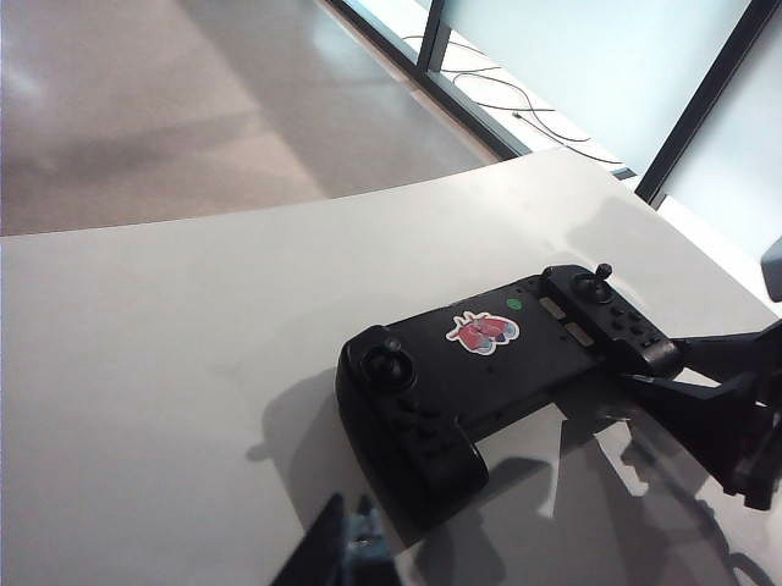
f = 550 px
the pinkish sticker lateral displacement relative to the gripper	right: 57 mm
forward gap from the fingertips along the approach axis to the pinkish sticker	227 mm
